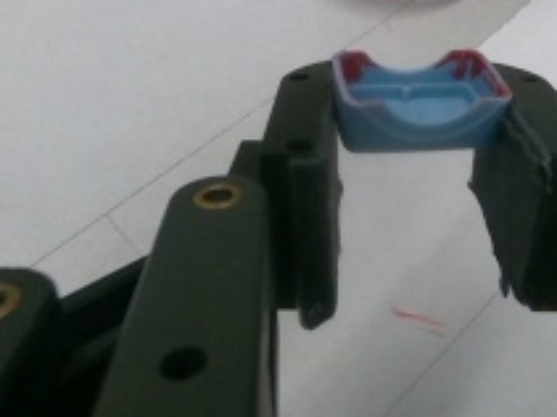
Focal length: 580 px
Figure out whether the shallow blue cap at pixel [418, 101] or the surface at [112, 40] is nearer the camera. The shallow blue cap at pixel [418, 101] is nearer.
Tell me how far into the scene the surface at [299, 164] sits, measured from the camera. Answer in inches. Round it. 3 inches, roughly.
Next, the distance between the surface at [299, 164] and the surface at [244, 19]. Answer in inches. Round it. About 6 inches, straight-line.
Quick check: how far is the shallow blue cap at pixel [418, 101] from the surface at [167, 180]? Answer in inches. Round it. Looks like 4 inches.
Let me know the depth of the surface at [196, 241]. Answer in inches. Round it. Around 3 inches.
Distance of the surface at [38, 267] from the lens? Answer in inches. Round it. 7 inches.
